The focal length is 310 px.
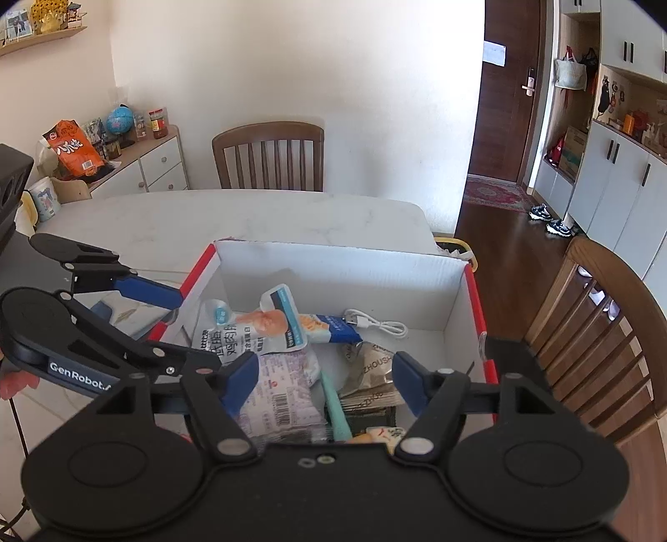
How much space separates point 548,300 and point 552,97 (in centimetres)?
241.0

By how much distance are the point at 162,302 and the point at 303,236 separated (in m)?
0.329

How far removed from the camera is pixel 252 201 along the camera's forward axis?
2.063 feet

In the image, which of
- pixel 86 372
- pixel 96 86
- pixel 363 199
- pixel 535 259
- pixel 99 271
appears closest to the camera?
pixel 86 372

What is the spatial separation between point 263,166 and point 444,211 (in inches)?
31.62

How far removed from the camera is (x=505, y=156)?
2.402 m

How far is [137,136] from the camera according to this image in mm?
1149

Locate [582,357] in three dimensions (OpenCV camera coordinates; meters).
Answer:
(0.588, 0.163, 0.521)

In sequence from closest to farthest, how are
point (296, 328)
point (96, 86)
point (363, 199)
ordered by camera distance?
point (296, 328)
point (363, 199)
point (96, 86)

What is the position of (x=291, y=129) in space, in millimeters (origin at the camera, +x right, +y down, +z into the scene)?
(-133, -600, 1079)

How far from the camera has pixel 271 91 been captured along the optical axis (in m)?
1.044

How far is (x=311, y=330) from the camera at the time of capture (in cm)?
29.5

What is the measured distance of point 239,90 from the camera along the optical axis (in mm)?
1046

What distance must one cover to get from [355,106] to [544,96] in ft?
7.028

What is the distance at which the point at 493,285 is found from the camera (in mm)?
1536

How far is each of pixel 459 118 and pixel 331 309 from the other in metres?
1.061

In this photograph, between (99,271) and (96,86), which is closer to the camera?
(99,271)

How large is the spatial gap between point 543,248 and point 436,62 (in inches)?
61.32

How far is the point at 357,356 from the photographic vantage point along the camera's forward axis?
0.952 ft

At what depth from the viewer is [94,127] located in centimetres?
95.0

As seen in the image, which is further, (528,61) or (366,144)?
(528,61)

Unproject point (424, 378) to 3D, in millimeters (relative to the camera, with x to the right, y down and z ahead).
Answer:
(34, 32, 100)

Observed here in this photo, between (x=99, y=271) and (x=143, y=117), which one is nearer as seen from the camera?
(x=99, y=271)
